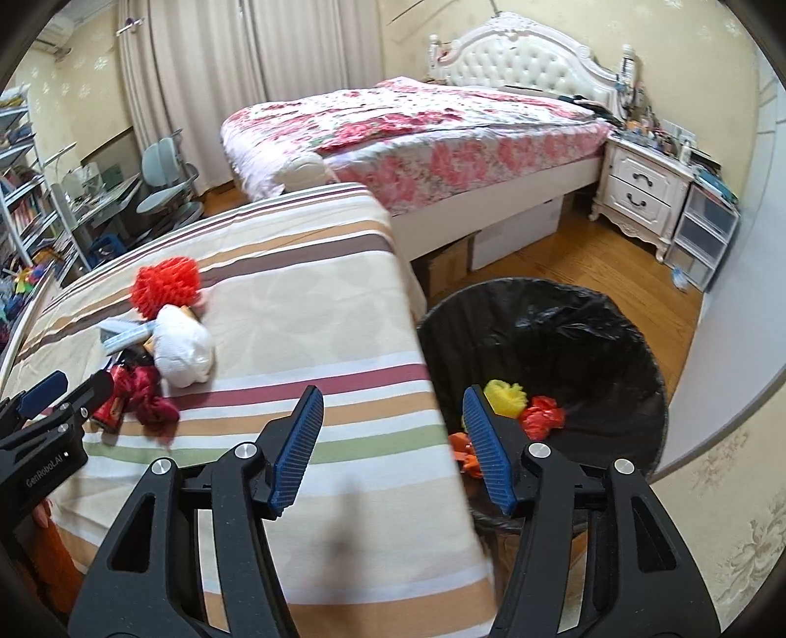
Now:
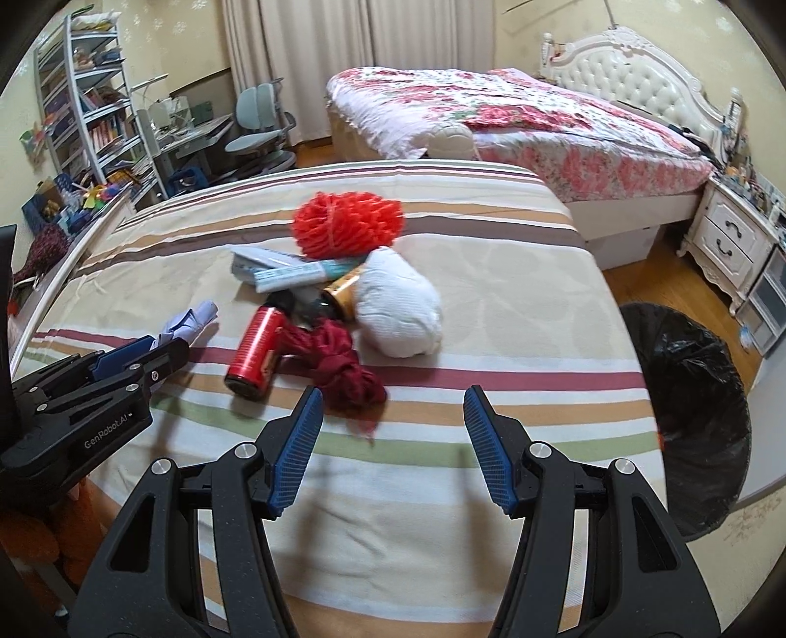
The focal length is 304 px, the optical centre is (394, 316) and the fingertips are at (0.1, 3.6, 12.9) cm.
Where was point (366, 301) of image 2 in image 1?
[155, 350]
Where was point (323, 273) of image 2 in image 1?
[146, 332]
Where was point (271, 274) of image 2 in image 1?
[113, 340]
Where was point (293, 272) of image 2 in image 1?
[127, 335]
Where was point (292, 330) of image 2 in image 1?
[123, 379]
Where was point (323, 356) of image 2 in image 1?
[134, 394]
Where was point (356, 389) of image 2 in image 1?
[148, 414]
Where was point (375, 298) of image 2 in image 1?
[158, 346]
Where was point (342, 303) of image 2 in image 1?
[151, 353]
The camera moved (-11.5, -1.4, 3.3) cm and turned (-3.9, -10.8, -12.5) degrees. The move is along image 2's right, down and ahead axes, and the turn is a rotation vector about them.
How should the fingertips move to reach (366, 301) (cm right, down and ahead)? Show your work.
Match in image 1: (155, 350)
Lens distortion: too large to triangulate
Depth by eye: about 15.2 cm
Right of the camera = (x - centre x) * depth / focal length = (366 - 394) * 15.2 / 304 = -1.4 cm
Down from the camera = (y - centre y) * depth / focal length = (301 - 316) * 15.2 / 304 = -0.8 cm
Offset = (right, down, depth) - fingertips = (-1.4, -0.8, 15.2) - (0.1, 3.6, 12.9) = (-1.5, -4.4, 2.3) cm
Between the fingers? no
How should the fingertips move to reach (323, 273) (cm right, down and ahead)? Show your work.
Match in image 1: (146, 332)
Lens distortion: too large to triangulate
Depth by eye: about 18.6 cm
Right of the camera: about -4.5 cm
Down from the camera: about -2.7 cm
Offset = (right, down, depth) - fingertips = (-4.5, -2.7, 18.6) - (0.1, 3.6, 12.9) = (-4.6, -6.3, 5.7) cm
Between the fingers? no
